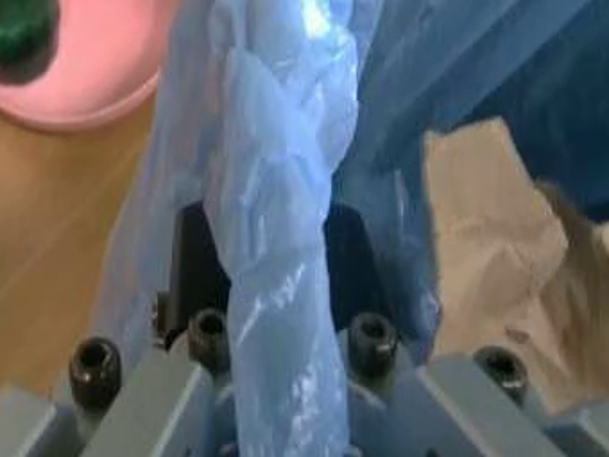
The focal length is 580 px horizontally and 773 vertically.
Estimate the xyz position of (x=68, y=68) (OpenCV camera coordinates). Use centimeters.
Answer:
(-19.9, -10.1, 46.2)

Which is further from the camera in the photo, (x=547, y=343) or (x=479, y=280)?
(x=547, y=343)

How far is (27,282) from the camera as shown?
411mm

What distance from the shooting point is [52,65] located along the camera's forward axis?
46.1 centimetres

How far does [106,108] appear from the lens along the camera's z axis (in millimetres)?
438

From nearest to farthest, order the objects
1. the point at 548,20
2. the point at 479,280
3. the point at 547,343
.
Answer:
the point at 479,280, the point at 547,343, the point at 548,20

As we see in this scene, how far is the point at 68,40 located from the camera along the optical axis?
470 mm

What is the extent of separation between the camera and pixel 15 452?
72 mm

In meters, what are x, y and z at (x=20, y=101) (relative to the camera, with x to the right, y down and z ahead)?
(-0.231, -0.077, 0.439)

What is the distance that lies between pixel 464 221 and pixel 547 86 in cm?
8.2

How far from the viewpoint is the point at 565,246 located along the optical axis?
0.172 m

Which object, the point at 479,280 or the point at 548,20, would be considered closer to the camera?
the point at 479,280

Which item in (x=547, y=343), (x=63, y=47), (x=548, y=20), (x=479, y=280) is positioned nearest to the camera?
(x=479, y=280)

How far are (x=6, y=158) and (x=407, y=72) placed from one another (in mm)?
350

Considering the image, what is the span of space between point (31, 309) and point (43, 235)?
0.145 feet

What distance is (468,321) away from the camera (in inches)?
6.30

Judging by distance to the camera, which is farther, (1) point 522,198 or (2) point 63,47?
(2) point 63,47

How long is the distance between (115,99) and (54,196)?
0.255 ft

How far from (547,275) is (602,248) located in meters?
0.021

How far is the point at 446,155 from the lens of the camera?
0.560ft

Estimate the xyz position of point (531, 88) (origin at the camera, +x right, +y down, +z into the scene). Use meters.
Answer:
(0.080, -0.038, 0.224)

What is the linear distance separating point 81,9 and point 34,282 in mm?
187

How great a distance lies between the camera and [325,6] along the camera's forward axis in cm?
11.3
